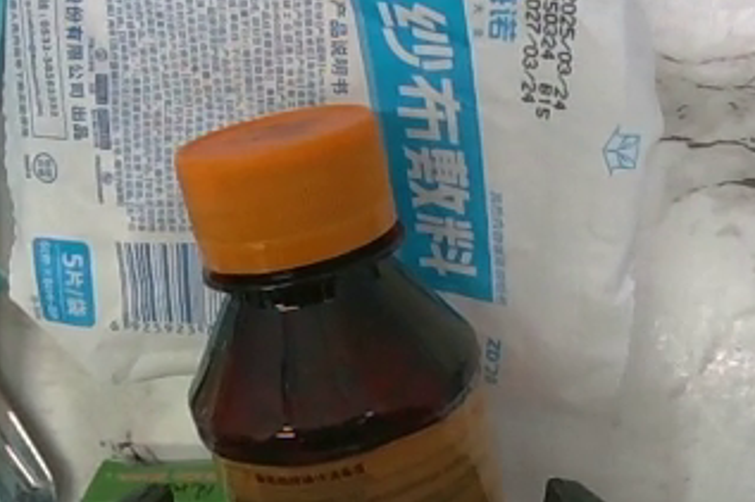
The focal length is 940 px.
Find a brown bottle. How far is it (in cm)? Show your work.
Location: (337, 400)
Edge pixels: (224, 474), (479, 389)
Size in pixels = √((479 - 224)² + (474 - 389)²) = 269 px
Real size ≈ 3.9 cm
Distance = focal length · real size / size in pixels = 940 · 3.9 / 269 = 13.6 cm
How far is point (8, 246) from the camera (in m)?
0.170
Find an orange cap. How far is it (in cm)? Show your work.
Location: (284, 189)
Edge pixels: (189, 215), (386, 166)
Size in pixels = √((386 - 189)² + (215 - 166)²) = 203 px
Real size ≈ 2.7 cm
Distance = focal length · real size / size in pixels = 940 · 2.7 / 203 = 12.5 cm
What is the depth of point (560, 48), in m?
0.133
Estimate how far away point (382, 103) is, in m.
0.146
